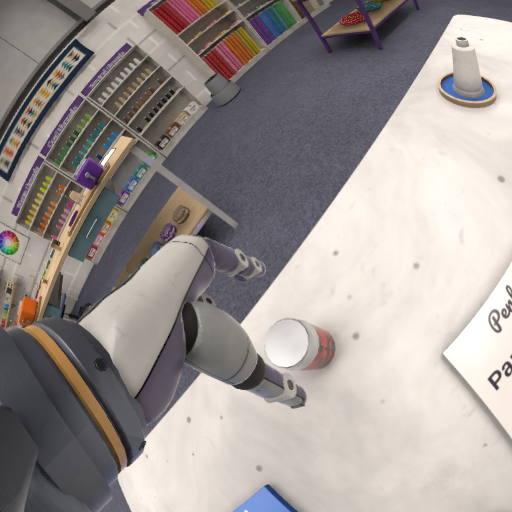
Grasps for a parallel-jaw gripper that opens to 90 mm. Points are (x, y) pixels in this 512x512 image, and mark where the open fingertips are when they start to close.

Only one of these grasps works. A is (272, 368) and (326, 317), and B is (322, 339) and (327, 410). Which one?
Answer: A

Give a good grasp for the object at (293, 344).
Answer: [[291, 379], [307, 313]]

